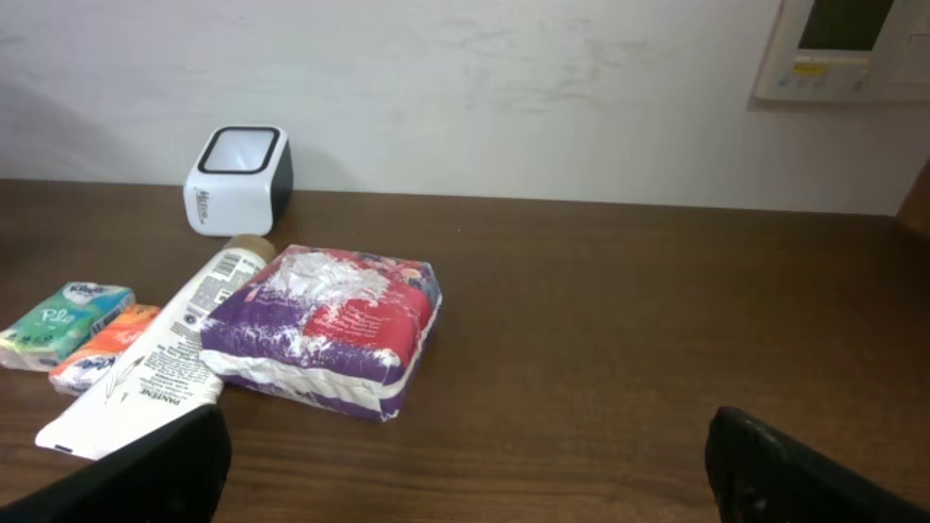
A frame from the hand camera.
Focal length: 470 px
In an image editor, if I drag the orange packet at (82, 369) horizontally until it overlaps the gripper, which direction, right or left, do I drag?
right
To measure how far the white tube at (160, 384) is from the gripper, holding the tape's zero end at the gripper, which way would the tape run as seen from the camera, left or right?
left
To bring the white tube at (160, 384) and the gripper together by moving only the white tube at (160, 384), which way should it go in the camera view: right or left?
right
